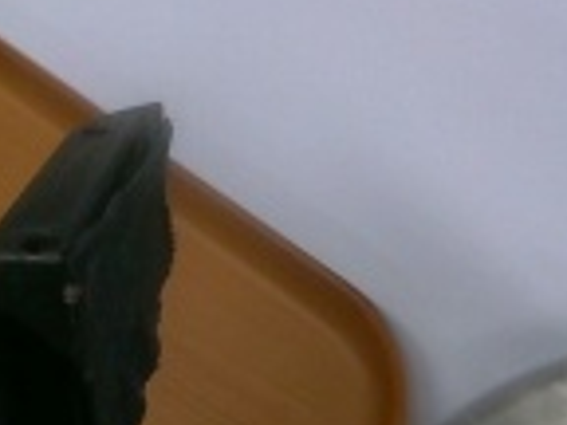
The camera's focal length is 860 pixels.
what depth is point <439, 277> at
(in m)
0.227
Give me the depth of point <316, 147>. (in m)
0.248
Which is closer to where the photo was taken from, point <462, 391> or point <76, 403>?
point <76, 403>
